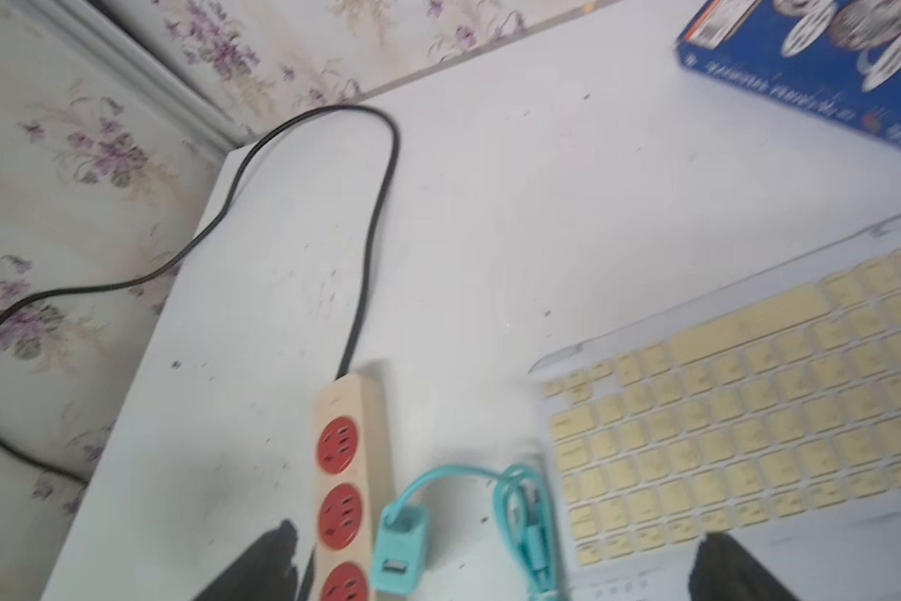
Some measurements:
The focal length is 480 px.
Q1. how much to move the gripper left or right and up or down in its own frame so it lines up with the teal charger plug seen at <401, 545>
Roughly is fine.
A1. left 2 inches, down 6 inches

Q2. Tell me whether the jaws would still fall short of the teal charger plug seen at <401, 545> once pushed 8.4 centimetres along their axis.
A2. yes

